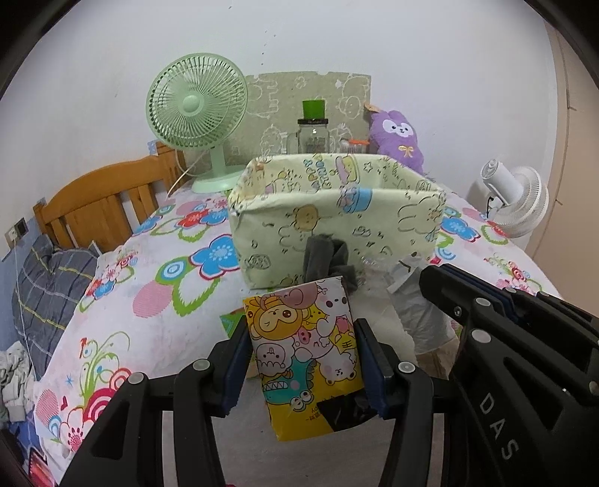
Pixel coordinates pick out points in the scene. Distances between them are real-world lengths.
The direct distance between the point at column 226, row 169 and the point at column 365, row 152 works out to 40.2 centimeters.
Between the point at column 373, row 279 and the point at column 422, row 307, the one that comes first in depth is the point at column 422, row 307.
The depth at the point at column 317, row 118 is 44.4 centimeters.
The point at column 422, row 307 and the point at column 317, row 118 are 47.9 centimeters apart.
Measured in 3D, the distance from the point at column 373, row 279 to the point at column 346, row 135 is 56.1 centimeters.
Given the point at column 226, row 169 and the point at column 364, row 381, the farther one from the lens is the point at column 226, row 169.
